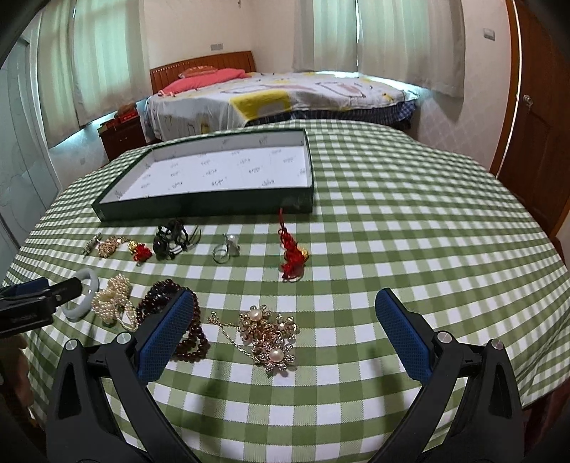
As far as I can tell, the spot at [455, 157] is 386 mm from the camera.
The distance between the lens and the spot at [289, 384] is 119 mm.
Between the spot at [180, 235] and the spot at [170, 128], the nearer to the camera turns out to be the spot at [180, 235].
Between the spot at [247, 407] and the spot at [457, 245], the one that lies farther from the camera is the spot at [457, 245].
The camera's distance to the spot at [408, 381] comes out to 107 mm.
